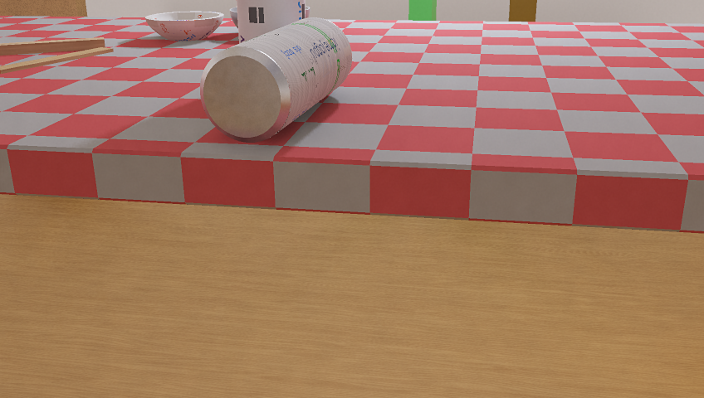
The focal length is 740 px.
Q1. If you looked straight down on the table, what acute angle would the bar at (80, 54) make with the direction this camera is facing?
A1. 31°.

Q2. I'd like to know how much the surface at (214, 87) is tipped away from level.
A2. 90°.

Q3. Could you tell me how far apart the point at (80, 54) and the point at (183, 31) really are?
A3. 111 mm.

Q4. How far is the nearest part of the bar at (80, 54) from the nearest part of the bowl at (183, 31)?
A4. 59 mm.

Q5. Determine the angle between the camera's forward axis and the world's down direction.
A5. 69°.

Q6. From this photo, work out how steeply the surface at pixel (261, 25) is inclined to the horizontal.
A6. 90°.

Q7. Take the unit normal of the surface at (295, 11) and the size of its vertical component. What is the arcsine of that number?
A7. 0°.

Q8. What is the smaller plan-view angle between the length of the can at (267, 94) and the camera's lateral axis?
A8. 75°.

